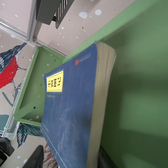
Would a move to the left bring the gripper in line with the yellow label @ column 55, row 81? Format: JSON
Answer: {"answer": true}
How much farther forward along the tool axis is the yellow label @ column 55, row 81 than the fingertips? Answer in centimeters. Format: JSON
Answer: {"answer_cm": 10.7}
